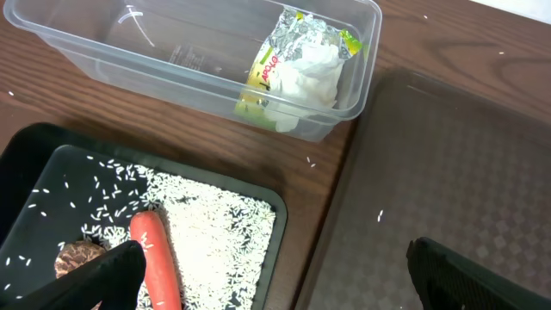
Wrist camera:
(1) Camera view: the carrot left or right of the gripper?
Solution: left
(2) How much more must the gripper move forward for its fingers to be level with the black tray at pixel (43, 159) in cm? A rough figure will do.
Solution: 19 cm
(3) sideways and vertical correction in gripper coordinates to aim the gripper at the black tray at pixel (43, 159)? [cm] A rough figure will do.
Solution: 24 cm to the left, 6 cm down
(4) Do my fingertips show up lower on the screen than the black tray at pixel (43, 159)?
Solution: yes
